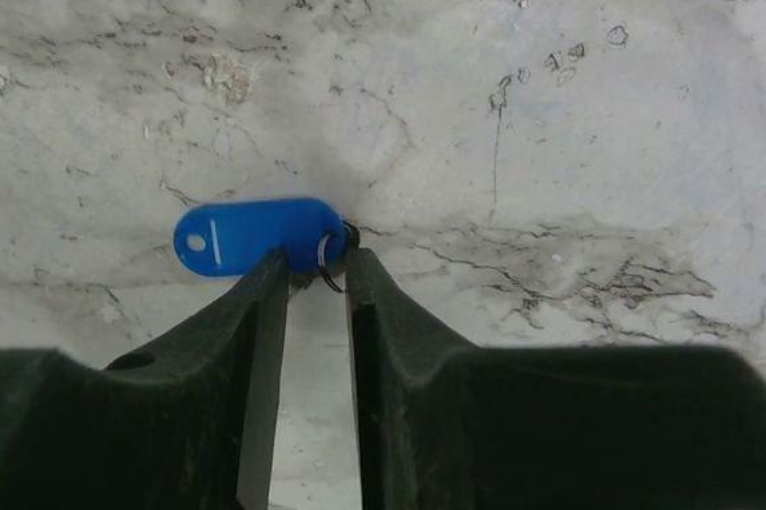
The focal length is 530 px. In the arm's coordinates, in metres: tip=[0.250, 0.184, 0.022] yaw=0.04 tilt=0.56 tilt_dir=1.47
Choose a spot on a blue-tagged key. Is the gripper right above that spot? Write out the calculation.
Blue-tagged key: pixel (221, 239)
Where the gripper would land: (315, 250)
Offset right in the image ≈ -0.027 m
Offset up in the image ≈ 0.004 m
Image right, in the arm's axes = (cos(yaw), sin(yaw)) = (cos(0.04), sin(0.04)) = (0.999, 0.040)
Image up, in the arm's axes = (-sin(yaw), cos(yaw)) = (-0.040, 0.999)
Move = offset right × image right + offset up × image up = -0.027 × (0.999, 0.040) + 0.004 × (-0.040, 0.999) = (-0.027, 0.003) m
New position = tip + move = (0.250, 0.184) + (-0.027, 0.003) = (0.223, 0.187) m
Length of the move = √((-0.027)² + 0.003²) = 0.027 m
Lined up (within 0.02 m)? 0.027 ≥ 0.02, so no
